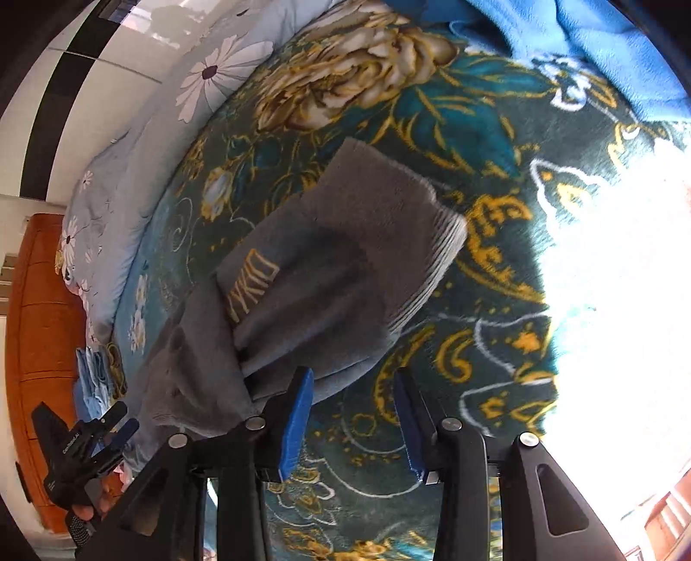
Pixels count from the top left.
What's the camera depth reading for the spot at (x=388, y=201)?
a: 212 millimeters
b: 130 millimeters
b
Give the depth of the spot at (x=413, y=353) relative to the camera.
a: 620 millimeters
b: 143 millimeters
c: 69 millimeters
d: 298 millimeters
b
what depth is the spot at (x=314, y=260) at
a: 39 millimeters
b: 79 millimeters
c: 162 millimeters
c
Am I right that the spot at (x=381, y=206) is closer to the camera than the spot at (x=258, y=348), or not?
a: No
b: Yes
b
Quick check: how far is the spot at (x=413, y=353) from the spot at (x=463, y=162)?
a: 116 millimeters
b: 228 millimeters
a
